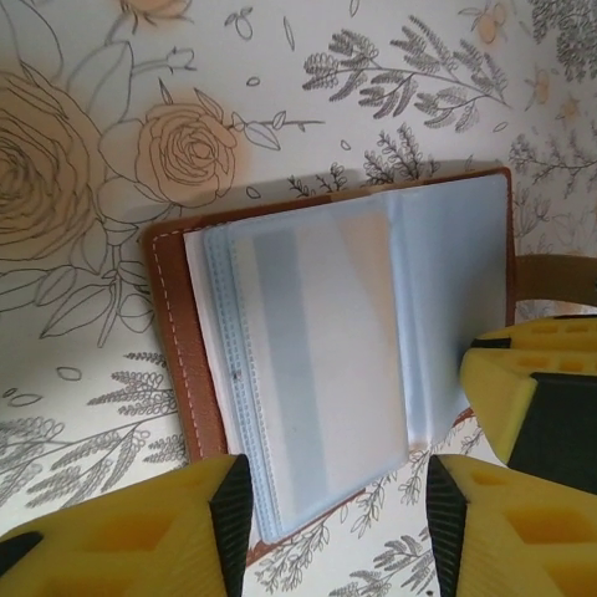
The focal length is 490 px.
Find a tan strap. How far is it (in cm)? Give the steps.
Location: (572, 279)
Edges: (569, 301), (574, 256)
Size in pixels = sqrt((574 - 569)**2 + (301 - 256)**2) = 45 px
True size ~ 1.9 cm
Distance from the camera = focal length * true size / size in pixels = 490 * 1.9 / 45 = 20.7 cm
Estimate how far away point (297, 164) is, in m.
0.144
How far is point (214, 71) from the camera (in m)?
0.125
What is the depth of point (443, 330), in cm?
18.2
